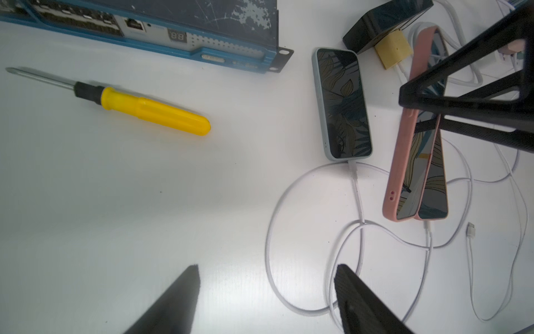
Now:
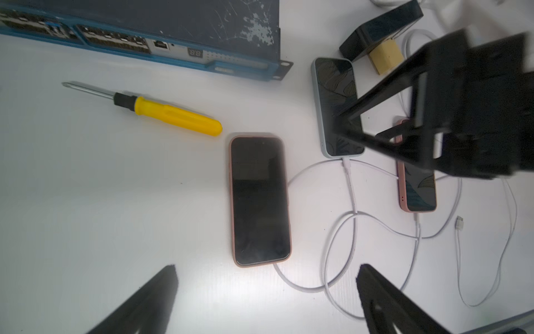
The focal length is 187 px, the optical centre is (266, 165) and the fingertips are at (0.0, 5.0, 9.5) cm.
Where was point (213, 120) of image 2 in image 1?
[199, 117]
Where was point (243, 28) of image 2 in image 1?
[234, 8]
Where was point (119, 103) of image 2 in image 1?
[81, 94]
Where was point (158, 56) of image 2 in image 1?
[132, 40]
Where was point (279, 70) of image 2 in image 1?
[277, 59]
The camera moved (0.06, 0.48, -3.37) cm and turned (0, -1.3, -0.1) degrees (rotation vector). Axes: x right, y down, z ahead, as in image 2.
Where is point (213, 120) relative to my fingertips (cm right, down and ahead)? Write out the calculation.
Same point in image 1: (199, 117)
Lens distortion: small
Corrected for the turn = (199, 117) rotated by (0, 1.3, 0.1) degrees = (204, 117)
Disparity in x = 204 − 213 = -9 px, too small to triangulate
Depth by eye ≈ 22.6 cm
Right of the camera ≈ -6.4 cm
Down from the camera ≈ -5.1 cm
Offset = (right, down, depth) − fingertips = (-6.4, -5.1, 22.6) − (0.0, 5.0, 9.5) = (-6.4, -10.1, 13.1) cm
Between the fingers? no
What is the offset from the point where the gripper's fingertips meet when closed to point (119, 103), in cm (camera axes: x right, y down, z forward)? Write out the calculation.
Same point in image 1: (81, 94)
Lens distortion: small
Corrected for the turn = (81, 94) rotated by (0, 1.3, 0.1) degrees = (89, 95)
Disparity in x = 89 − 119 = -30 px
Pixels from centre = 89 − 266 = -177 px
Depth = (focal length × move right − pixels from centre × move ahead) / disparity = (187 × 0.06 − (-177) × (-3.37)) / (-30) = (11.22 − 596.49) / (-30) = -585.27 / (-30) = 19.5 cm
Right of the camera ≈ -15.4 cm
Down from the camera ≈ -6.1 cm
Offset = (right, down, depth) − fingertips = (-15.4, -6.1, 19.5) − (0.0, 5.0, 9.5) = (-15.4, -11.1, 10.0) cm
Between the fingers? no
